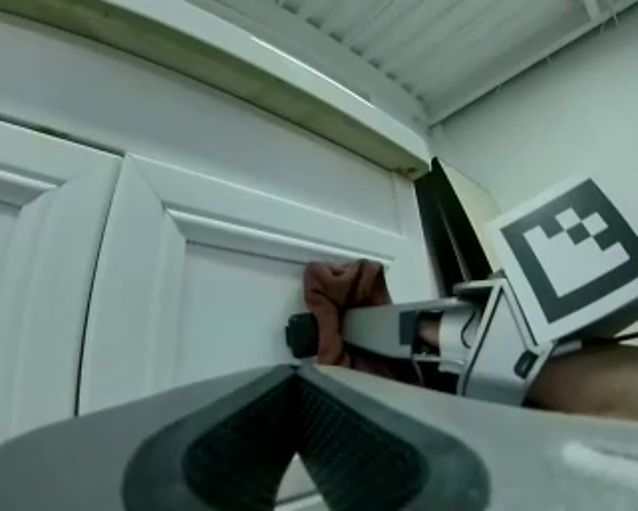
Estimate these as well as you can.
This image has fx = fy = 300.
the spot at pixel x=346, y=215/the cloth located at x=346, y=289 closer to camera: The cloth located at x=346, y=289.
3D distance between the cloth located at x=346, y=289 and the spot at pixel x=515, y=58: 313.7 centimetres.
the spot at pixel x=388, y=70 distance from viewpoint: 244.6 centimetres.
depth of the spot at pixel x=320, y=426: 7.9 centimetres.
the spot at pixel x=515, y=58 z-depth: 211.8 centimetres.
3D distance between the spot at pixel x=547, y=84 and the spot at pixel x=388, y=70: 144.3 centimetres.
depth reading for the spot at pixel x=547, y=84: 204.2 centimetres.
